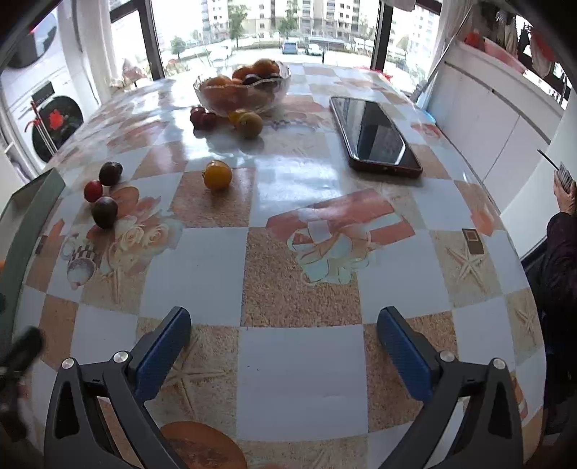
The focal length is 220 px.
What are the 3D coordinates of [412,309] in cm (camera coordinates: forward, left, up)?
(11.2, -7.7, -3.7)

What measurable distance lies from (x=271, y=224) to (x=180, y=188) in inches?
3.43

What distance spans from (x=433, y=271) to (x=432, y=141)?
19.6cm

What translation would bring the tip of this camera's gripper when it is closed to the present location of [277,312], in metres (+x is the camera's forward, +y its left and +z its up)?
(-0.015, 0.004, 0.001)

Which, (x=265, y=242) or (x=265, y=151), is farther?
(x=265, y=151)

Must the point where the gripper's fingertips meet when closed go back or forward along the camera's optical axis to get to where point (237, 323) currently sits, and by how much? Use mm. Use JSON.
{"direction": "back", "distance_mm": 18}

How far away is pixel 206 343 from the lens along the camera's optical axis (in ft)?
0.34

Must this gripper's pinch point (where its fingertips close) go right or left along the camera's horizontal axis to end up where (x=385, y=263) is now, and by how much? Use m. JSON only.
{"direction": "right", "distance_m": 0.064}

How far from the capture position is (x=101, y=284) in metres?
0.12

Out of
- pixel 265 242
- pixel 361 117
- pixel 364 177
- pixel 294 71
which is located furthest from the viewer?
pixel 294 71

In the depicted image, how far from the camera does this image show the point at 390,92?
0.30 meters

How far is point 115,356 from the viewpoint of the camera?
0.06 m

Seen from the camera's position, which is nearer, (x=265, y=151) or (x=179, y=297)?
(x=179, y=297)

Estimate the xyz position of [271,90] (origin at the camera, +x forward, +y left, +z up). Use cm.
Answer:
(20.3, 1.3, 17.5)

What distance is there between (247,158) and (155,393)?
183mm

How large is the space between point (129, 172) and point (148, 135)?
8.1 centimetres

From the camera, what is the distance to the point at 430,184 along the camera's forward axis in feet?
0.56

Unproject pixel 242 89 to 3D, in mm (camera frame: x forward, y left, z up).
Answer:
(190, 42, 167)

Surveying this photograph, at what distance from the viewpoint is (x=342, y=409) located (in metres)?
0.09

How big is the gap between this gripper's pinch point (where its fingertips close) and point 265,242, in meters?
0.04

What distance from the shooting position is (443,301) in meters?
0.11

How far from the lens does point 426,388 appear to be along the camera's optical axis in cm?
5.3

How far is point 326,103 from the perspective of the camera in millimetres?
255

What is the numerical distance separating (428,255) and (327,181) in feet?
0.31

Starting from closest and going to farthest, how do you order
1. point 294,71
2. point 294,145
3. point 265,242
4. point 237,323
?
point 237,323 < point 265,242 < point 294,145 < point 294,71

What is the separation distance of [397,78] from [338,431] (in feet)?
7.27
